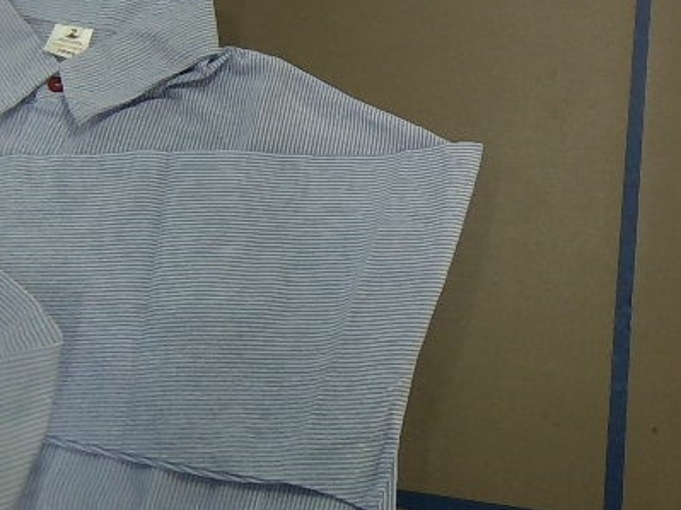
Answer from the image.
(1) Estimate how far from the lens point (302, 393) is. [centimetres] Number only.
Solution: 43.7
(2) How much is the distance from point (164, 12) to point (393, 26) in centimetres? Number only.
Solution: 14.9
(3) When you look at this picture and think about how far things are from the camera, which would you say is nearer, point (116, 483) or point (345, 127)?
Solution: point (116, 483)
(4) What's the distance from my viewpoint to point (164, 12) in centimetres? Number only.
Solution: 52.4
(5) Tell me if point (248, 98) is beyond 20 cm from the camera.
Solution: Yes
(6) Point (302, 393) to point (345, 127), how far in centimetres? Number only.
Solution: 17.0
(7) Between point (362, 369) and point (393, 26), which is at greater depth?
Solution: point (393, 26)
